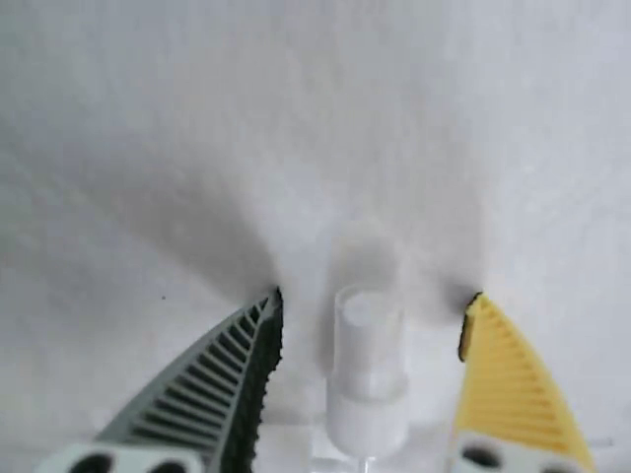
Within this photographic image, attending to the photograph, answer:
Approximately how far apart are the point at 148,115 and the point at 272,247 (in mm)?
44

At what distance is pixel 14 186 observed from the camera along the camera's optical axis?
11.0cm

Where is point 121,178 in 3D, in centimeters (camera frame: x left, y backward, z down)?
(4.8, -11.0, -1.5)

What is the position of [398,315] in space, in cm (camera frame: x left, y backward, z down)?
(-2.4, -12.8, 2.2)

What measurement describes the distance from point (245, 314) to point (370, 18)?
76 millimetres

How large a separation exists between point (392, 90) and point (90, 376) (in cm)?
11.9

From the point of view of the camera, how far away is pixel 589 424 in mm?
152

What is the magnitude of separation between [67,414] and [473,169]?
0.464ft

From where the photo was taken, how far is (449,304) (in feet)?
0.430

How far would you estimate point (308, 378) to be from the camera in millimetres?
138

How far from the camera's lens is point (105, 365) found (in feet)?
0.437

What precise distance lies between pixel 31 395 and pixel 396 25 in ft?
0.484

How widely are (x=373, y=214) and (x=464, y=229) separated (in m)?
0.026

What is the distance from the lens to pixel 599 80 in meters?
0.105

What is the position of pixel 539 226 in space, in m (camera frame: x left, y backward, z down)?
(-0.060, -0.120, -0.003)

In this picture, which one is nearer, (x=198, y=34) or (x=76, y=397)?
(x=198, y=34)

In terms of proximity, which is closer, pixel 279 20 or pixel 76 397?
pixel 279 20

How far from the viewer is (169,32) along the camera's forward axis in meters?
0.097

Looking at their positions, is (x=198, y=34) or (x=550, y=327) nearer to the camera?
(x=198, y=34)

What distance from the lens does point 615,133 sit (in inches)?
4.36

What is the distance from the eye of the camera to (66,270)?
120 millimetres
